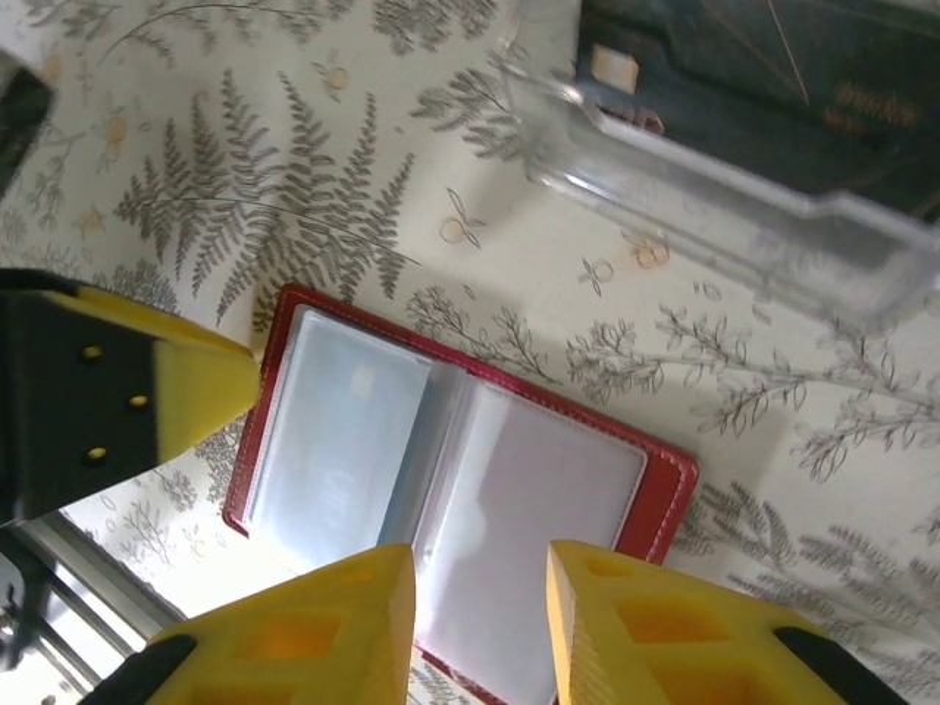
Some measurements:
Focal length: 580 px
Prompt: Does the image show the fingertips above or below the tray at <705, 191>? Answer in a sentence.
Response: In the image, the fingertips are below the tray at <705, 191>.

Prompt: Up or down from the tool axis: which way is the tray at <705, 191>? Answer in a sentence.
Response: In the gripper's own frame, the vertical direction toward the tray at <705, 191> is up.

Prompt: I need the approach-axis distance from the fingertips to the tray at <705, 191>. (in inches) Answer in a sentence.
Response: Along the tool axis, the tray at <705, 191> sits beyond the tool tip by 3.5 in.

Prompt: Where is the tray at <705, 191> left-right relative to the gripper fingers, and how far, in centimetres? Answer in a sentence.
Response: The left/right gap between the gripper fingers and the tray at <705, 191> measures 6.3 cm right.

